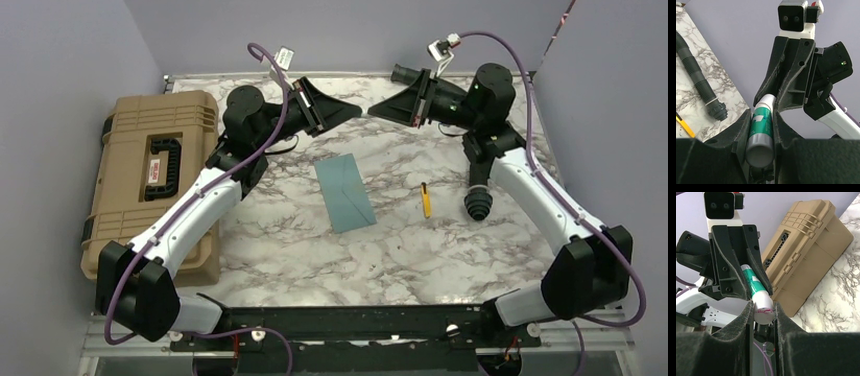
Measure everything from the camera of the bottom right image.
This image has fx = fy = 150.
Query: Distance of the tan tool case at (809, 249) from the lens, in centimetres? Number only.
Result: 50.9
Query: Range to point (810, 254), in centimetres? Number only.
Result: 52.1
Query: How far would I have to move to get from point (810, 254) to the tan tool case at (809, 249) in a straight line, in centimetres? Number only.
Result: 2.1
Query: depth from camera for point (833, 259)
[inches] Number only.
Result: 22.3
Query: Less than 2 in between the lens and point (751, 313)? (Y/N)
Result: N.
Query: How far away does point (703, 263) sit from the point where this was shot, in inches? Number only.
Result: 11.5
